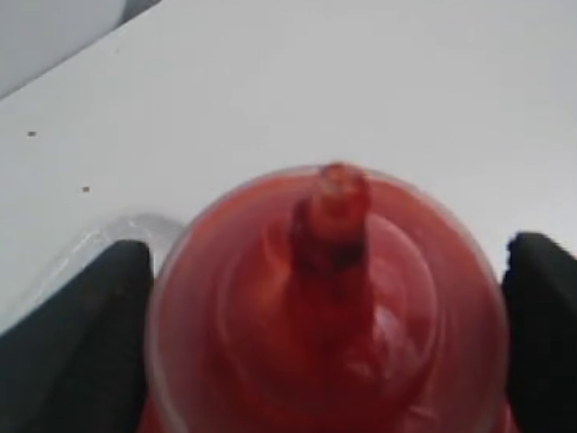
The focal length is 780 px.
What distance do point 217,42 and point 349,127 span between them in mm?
106

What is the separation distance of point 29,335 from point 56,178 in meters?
0.32

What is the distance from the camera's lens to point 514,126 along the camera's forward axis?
41.0 cm

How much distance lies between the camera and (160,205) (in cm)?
38.5

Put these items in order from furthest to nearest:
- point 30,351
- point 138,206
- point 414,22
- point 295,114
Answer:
point 414,22
point 295,114
point 138,206
point 30,351

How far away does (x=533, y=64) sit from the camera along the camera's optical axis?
0.44m

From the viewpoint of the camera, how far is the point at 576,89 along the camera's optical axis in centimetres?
42.4

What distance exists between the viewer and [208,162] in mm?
403

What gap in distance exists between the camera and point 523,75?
0.43 metres

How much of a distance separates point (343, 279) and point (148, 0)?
43.1 cm

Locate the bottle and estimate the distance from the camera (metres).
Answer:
[322,359], 0.096 metres

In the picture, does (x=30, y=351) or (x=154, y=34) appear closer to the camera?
(x=30, y=351)

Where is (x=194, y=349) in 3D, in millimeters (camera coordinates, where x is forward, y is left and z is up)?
(103, 12, -17)

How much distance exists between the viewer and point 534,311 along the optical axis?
106 mm

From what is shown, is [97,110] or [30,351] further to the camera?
[97,110]

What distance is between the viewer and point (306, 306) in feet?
0.31

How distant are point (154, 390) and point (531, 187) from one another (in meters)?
0.31

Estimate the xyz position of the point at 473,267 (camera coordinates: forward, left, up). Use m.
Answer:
(0.113, -0.026, -0.007)
